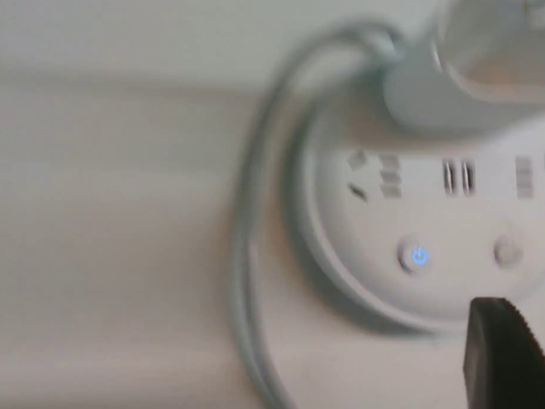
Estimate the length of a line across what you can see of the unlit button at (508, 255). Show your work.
Physical size ≈ 1.4 cm
Edges: (495, 242), (516, 263)
Size in the image = √((516 − 495)² + (263 − 242)²) = 30 px
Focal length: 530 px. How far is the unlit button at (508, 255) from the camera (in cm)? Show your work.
Depth = focal length × physical size / size in the image = 530 × 1.4 / 30 = 24.7 cm
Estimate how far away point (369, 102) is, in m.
0.248
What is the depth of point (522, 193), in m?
0.258
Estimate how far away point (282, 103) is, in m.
0.268
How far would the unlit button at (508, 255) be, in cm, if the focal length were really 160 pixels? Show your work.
Depth = focal length × physical size / size in the image = 160 × 1.4 / 30 = 7.5 cm
